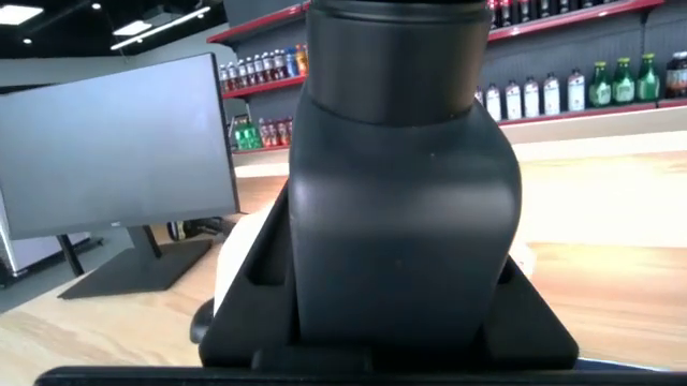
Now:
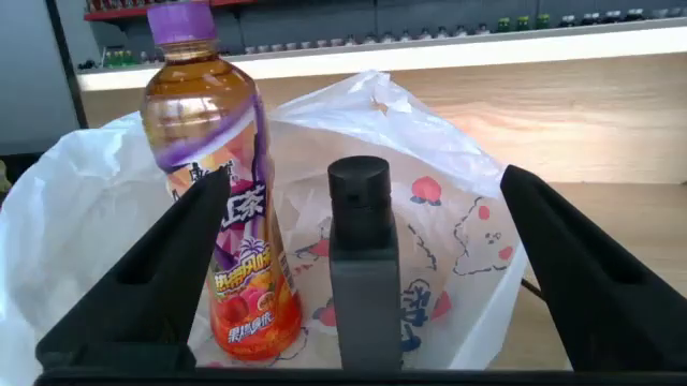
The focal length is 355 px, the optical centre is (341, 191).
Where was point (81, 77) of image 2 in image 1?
[235, 167]
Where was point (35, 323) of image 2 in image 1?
hidden
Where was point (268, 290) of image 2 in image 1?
hidden
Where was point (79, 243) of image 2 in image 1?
hidden
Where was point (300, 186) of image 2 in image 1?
hidden
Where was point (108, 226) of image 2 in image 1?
hidden
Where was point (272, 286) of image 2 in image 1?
hidden
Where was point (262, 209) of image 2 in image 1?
hidden
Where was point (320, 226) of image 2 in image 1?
hidden
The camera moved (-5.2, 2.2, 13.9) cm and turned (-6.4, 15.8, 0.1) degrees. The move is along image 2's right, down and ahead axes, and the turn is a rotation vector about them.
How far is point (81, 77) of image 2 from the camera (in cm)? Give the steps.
In image 1: (235, 167)
Lens distortion: small
Without the rotation = (235, 167) rotated by (6.4, -15.8, -0.1) degrees = (113, 121)
Shift in y = 121 - 77 = 44 px
Pixels from centre = 121 - 191 = -70 px
Depth = (focal length * move down - pixels from centre * move ahead) / shift = (355 * 2.2 - (-70) * 13.9) / 44 = (781 - (-973)) / 44 = 1754 / 44 = 39.9 cm
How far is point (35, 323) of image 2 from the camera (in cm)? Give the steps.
In image 1: hidden, so can't triangulate
Depth ~ 17.6 cm
